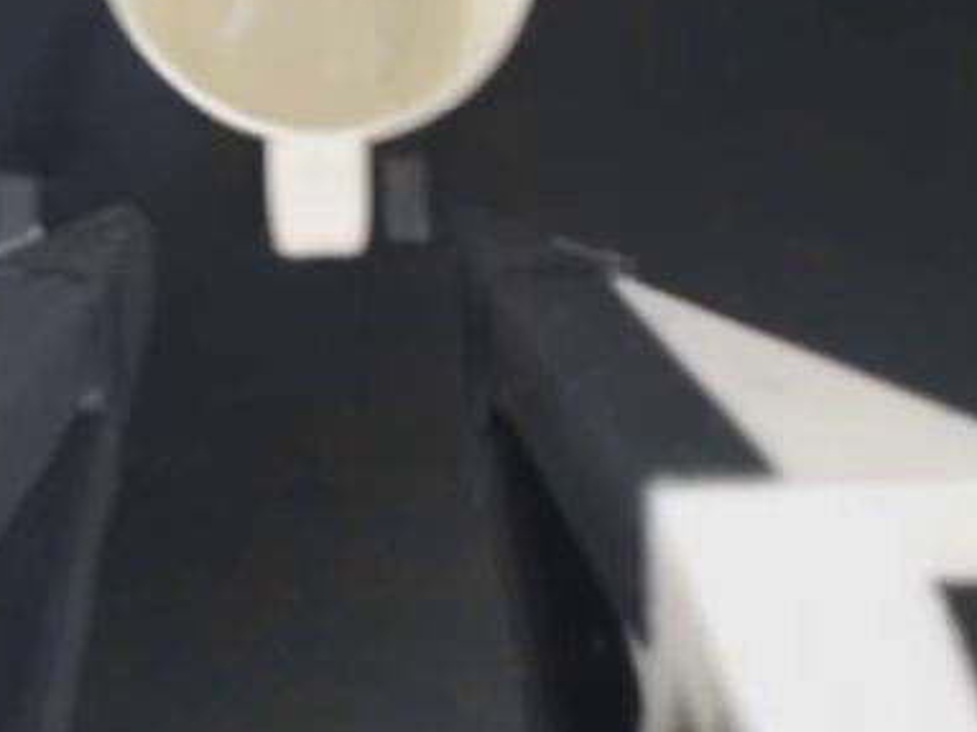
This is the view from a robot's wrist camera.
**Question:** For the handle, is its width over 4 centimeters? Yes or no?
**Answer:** No

